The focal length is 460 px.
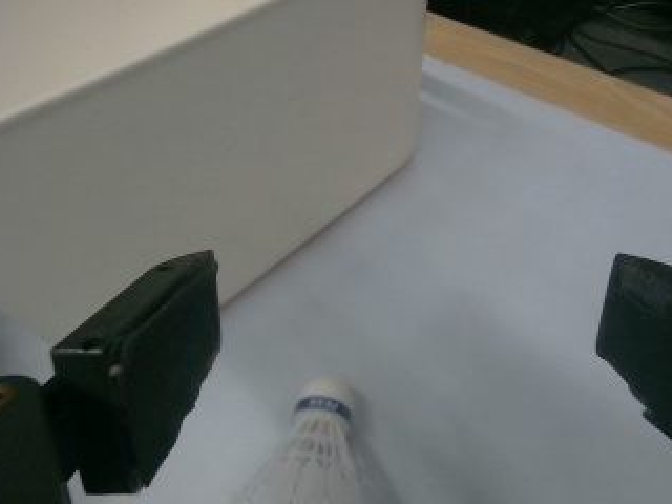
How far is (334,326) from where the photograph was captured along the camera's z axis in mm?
246

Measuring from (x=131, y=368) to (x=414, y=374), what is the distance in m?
0.180

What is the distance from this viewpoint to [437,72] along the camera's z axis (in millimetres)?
381

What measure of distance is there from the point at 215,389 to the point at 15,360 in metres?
0.115

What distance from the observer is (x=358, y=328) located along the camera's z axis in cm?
24.3

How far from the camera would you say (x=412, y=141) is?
0.292 metres

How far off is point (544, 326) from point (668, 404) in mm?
171

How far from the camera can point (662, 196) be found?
0.896 ft

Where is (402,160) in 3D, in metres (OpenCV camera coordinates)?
(0.043, -0.059, 0.296)

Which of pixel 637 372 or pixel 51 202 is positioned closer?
pixel 637 372

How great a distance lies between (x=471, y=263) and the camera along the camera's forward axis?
0.853 feet

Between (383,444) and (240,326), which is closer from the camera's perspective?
(383,444)

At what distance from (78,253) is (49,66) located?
0.182 meters

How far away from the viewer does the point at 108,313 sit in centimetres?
7.0

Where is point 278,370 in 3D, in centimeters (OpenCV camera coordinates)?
(-2.9, 6.1, 23.5)

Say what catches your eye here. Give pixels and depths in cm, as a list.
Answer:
- shuttlecock (324, 450): 17.5 cm

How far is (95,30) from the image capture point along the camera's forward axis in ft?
0.963

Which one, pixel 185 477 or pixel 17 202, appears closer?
pixel 17 202
